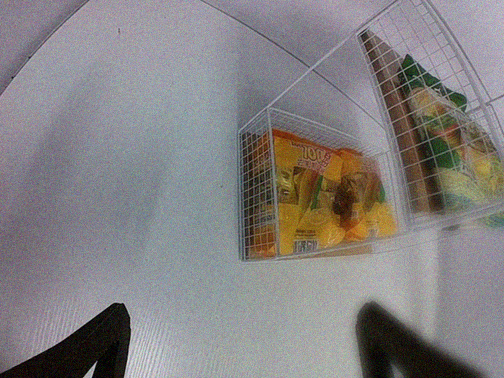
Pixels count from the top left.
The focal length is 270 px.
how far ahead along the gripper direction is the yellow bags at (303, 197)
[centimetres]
23.6 centimetres forward.

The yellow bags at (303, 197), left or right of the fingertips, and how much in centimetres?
7.5 centimetres right, more or less.

